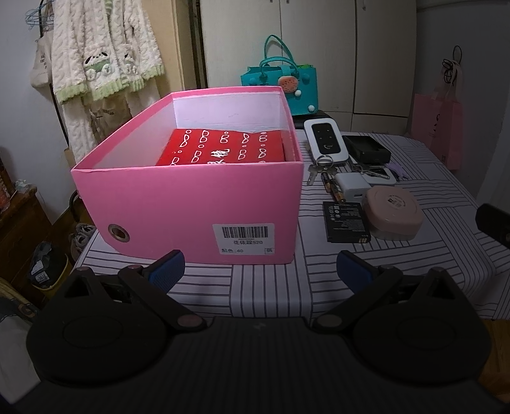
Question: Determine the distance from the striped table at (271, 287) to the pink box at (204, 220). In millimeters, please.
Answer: roughly 86 mm

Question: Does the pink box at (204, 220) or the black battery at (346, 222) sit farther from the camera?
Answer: the black battery

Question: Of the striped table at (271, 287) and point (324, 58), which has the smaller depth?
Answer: the striped table at (271, 287)

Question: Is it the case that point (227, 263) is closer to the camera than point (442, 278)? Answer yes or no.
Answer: no

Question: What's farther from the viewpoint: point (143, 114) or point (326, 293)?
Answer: point (143, 114)

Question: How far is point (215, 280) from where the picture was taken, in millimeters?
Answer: roughly 210 mm

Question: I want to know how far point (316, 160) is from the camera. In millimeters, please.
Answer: roughly 365 mm

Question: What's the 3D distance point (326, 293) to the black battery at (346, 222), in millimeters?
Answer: roughly 94 mm

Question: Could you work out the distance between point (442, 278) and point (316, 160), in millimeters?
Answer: roughly 308 mm

